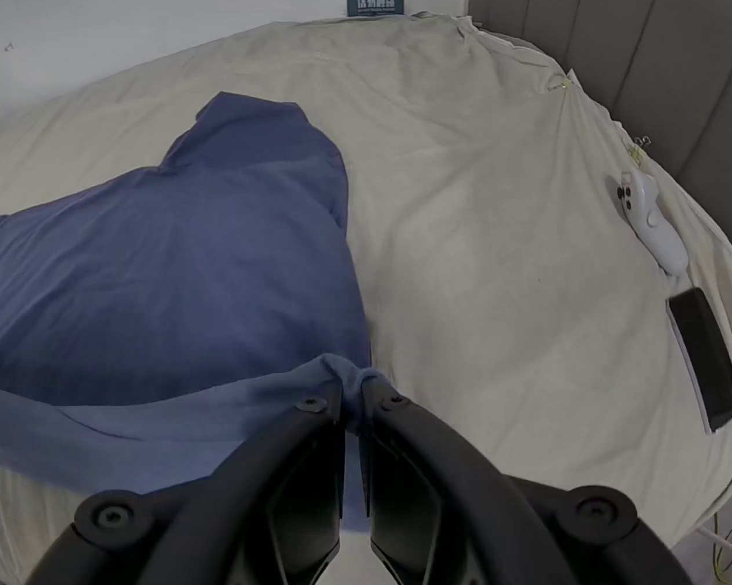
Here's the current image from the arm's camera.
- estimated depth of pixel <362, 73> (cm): 45.7
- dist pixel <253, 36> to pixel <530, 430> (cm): 97.4
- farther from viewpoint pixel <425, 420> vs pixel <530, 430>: pixel <530, 430>
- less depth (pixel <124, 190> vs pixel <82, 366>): pixel <82, 366>
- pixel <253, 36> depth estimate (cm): 64.9
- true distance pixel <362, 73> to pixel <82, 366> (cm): 55.1
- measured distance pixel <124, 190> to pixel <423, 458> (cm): 44.2
